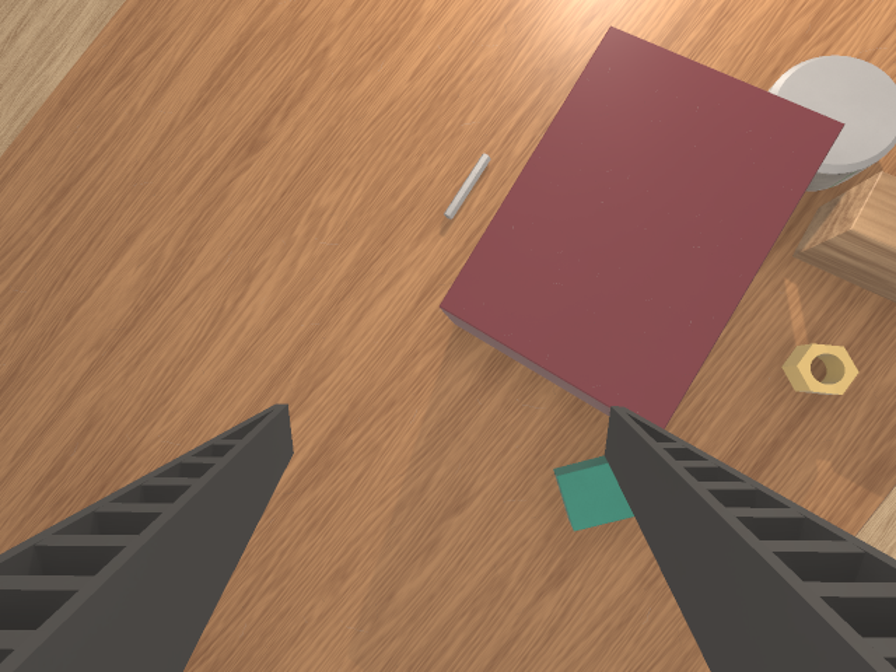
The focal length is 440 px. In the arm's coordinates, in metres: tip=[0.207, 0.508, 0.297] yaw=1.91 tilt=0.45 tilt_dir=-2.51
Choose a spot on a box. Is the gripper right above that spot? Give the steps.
Box: pixel (639, 226)
Where the gripper would land: (484, 404)
Error right in the image ≈ 0.096 m
Error up in the image ≈ 0.109 m
Image right, in the arm's axes = (cos(yaw), sin(yaw)) = (cos(1.91), sin(1.91)) = (-0.333, 0.943)
Image up, in the arm's axes = (-sin(yaw), cos(yaw)) = (-0.943, -0.333)
Move = error right × image right + error up × image up = 0.096 × (-0.333, 0.943) + 0.109 × (-0.943, -0.333) = (-0.135, 0.054) m
New position = tip + move = (0.207, 0.508) + (-0.135, 0.054) = (0.072, 0.562) m
Length of the move = √((-0.135)² + 0.054²) = 0.145 m
Lined up (within 0.02 m)? 0.145 ≥ 0.02, so no
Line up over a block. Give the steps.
Block: pixel (591, 493)
Where the gripper would land: (484, 404)
Error right in the image ≈ 0.072 m
Error up in the image ≈ -0.056 m
Image right, in the arm's axes = (cos(yaw), sin(yaw)) = (cos(1.91), sin(1.91)) = (-0.333, 0.943)
Image up, in the arm's axes = (-sin(yaw), cos(yaw)) = (-0.943, -0.333)
Move = error right × image right + error up × image up = 0.072 × (-0.333, 0.943) + (-0.056) × (-0.943, -0.333) = (0.029, 0.087) m
New position = tip + move = (0.207, 0.508) + (0.029, 0.087) = (0.236, 0.595) m
Length of the move = √(0.029² + 0.087²) = 0.092 m
Lined up already (within 0.02 m)? 0.092 ≥ 0.02, so no
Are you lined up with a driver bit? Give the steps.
Driver bit: pixel (466, 186)
Where the gripper would land: (484, 404)
Error right in the image ≈ -0.013 m
Error up in the image ≈ 0.173 m
Image right, in the arm's axes = (cos(yaw), sin(yaw)) = (cos(1.91), sin(1.91)) = (-0.333, 0.943)
Image up, in the arm's axes = (-sin(yaw), cos(yaw)) = (-0.943, -0.333)
Move = error right × image right + error up × image up = -0.013 × (-0.333, 0.943) + 0.173 × (-0.943, -0.333) = (-0.159, -0.070) m
New position = tip + move = (0.207, 0.508) + (-0.159, -0.070) = (0.048, 0.438) m
Length of the move = √((-0.159)² + (-0.070)²) = 0.174 m
Lined up (within 0.02 m)? 0.174 ≥ 0.02, so no
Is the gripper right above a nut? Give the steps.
Nut: pixel (832, 361)
Where the gripper would land: (484, 404)
Error right in the image ≈ 0.237 m
Error up in the image ≈ 0.032 m
Image right, in the arm's axes = (cos(yaw), sin(yaw)) = (cos(1.91), sin(1.91)) = (-0.333, 0.943)
Image up, in the arm's axes = (-sin(yaw), cos(yaw)) = (-0.943, -0.333)
Move = error right × image right + error up × image up = 0.237 × (-0.333, 0.943) + 0.032 × (-0.943, -0.333) = (-0.109, 0.213) m
New position = tip + move = (0.207, 0.508) + (-0.109, 0.213) = (0.098, 0.721) m
Length of the move = √((-0.109)² + 0.213²) = 0.239 m
Lined up (within 0.02 m)? 0.239 ≥ 0.02, so no
